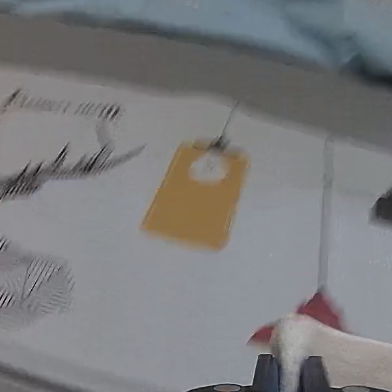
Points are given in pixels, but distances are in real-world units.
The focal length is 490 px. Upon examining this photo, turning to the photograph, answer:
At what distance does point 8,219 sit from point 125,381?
15.0 cm

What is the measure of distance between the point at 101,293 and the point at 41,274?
42mm

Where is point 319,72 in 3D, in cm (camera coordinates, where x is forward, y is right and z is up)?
(58.2, 14.9, 15.7)

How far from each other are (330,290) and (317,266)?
2.1 cm

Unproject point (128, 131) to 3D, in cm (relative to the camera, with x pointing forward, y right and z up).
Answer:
(42.3, -6.0, 5.6)

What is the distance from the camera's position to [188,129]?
437 mm

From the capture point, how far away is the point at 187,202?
0.361 meters

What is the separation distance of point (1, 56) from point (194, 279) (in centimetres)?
38.0

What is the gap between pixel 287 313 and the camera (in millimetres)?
292

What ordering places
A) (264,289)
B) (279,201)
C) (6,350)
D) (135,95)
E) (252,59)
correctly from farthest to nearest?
(252,59) > (135,95) > (279,201) > (264,289) > (6,350)

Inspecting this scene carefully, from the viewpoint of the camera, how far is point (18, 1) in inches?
25.33

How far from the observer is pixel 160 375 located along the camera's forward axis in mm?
250

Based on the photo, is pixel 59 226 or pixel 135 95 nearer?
pixel 59 226

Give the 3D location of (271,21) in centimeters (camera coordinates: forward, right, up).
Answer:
(62.0, 9.3, 23.6)

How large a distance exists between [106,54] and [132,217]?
0.277 m

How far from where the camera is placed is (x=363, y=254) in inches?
13.41

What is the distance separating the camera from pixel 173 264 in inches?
12.35

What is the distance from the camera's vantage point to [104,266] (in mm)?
306

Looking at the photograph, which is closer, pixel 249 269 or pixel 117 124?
pixel 249 269

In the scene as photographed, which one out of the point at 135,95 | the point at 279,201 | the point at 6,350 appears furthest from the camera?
the point at 135,95

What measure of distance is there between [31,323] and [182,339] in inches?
3.54

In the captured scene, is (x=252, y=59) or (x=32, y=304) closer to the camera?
(x=32, y=304)

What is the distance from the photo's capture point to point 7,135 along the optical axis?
403 mm
